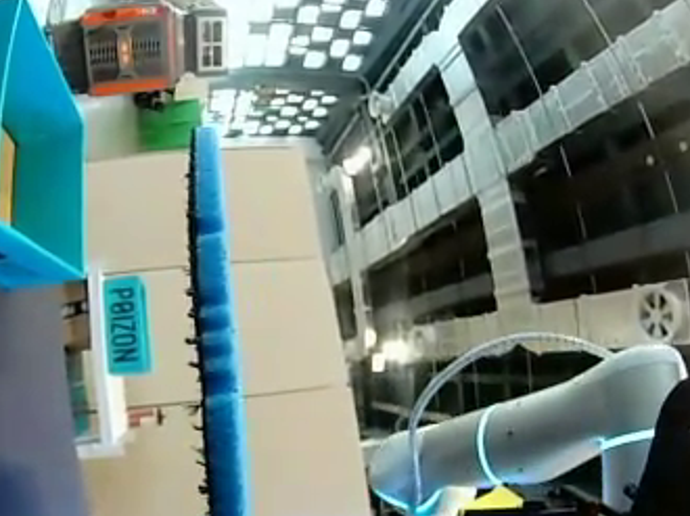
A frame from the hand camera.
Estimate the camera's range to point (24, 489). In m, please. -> 0.48 meters, roughly.
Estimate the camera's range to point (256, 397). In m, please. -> 2.18 meters, roughly.
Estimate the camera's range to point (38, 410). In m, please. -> 0.63 meters, roughly.
